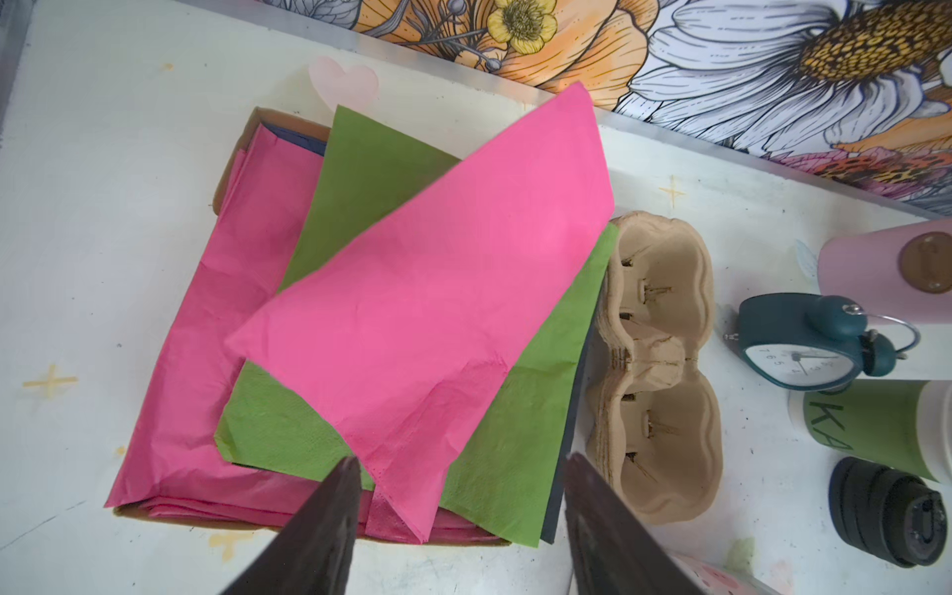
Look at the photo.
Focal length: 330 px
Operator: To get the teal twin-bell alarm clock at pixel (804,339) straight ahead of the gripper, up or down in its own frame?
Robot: Down.
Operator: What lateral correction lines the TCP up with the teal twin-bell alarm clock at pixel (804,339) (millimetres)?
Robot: Right 300 millimetres.
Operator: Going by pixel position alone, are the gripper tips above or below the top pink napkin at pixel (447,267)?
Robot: Below.
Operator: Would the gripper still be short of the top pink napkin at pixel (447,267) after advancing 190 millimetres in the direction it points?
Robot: No.
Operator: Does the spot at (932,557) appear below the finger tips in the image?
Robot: Yes.
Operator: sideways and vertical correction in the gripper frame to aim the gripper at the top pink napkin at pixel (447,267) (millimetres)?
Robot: Left 6 millimetres, up 22 millimetres.
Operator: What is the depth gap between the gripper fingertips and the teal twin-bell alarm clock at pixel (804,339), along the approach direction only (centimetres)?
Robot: Approx. 17.5 centimetres.
